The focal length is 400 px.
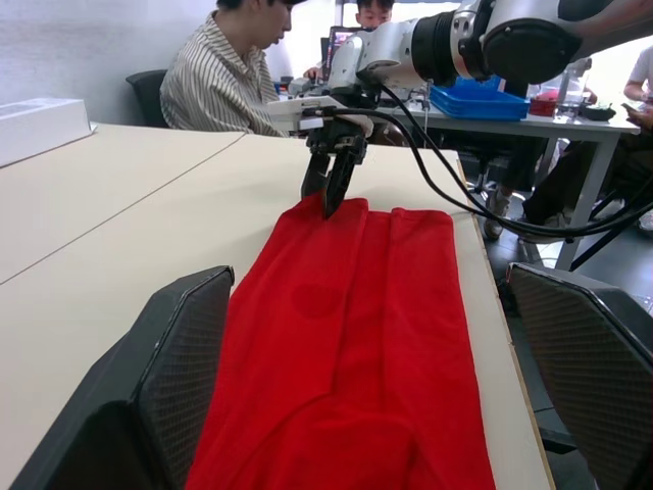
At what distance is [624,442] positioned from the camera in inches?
2.47

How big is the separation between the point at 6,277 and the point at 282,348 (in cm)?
24.9

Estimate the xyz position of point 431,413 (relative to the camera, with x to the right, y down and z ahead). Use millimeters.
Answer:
(57, 92, 217)

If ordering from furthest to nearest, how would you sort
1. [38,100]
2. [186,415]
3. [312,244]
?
[38,100], [312,244], [186,415]

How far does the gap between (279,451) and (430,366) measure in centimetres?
10.5

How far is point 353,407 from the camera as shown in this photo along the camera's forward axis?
0.22 meters

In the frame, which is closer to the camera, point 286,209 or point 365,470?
point 365,470

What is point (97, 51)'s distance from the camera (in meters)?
0.80

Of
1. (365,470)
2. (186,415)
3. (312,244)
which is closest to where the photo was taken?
(186,415)

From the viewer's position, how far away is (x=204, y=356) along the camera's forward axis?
78 millimetres

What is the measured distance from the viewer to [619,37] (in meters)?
0.28

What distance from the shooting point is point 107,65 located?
821 millimetres

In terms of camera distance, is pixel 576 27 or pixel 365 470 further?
pixel 576 27

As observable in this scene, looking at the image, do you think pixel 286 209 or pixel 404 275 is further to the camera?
pixel 286 209

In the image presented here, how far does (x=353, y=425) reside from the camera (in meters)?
0.21

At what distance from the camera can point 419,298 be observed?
30.9 centimetres

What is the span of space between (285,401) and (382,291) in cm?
12.8

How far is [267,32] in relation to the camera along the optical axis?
95.0 cm

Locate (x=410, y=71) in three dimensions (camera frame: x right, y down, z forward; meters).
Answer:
(0.080, -0.164, 0.382)

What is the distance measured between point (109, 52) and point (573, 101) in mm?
1139

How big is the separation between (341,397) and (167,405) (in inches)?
6.98

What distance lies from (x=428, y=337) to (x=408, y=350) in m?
0.02

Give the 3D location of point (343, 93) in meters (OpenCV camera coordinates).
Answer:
(0.017, -0.152, 0.406)
